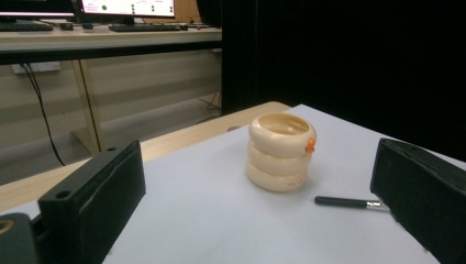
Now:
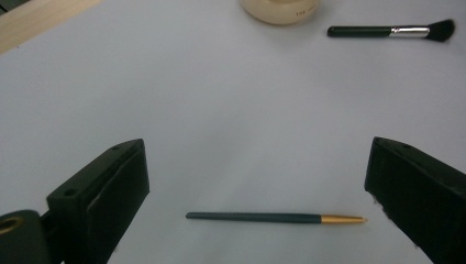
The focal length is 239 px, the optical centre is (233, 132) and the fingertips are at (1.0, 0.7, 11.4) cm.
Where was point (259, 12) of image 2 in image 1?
[260, 181]
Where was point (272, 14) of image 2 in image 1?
[269, 183]
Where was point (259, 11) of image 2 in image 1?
[260, 180]
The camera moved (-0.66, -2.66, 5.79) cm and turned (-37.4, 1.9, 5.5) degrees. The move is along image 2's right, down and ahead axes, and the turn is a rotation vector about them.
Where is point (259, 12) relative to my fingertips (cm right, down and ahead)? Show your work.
Same point in image 1: (260, 181)
Lens distortion: small
Without the rotation = (260, 181) rotated by (37.4, -1.9, -5.5) degrees = (251, 14)
Disparity in x = 251 - 259 = -8 px, too small to triangulate
Depth by eye: about 28.3 cm
Right of the camera = (x - centre x) * depth / focal length = (259 - 233) * 28.3 / 239 = 3.1 cm
Down from the camera = (y - centre y) * depth / focal length = (12 - 132) * 28.3 / 239 = -14.2 cm
From the fingertips = (right, down, depth) - fingertips = (3.1, -14.2, 28.3) - (1.0, 0.7, 11.4) = (2.1, -14.9, 16.9) cm
Would the fingertips close on that exact spot? no
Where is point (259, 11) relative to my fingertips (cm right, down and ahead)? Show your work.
Same point in image 1: (260, 180)
Lens distortion: small
Without the rotation = (260, 180) rotated by (37.4, -1.9, -5.5) degrees = (251, 13)
Disparity in x = 251 - 259 = -8 px, too small to triangulate
Depth by eye: about 28.2 cm
Right of the camera = (x - centre x) * depth / focal length = (259 - 233) * 28.2 / 239 = 3.1 cm
Down from the camera = (y - centre y) * depth / focal length = (11 - 132) * 28.2 / 239 = -14.3 cm
From the fingertips = (right, down, depth) - fingertips = (3.1, -14.3, 28.2) - (1.0, 0.7, 11.4) = (2.1, -15.0, 16.8) cm
Would the fingertips close on that exact spot? no
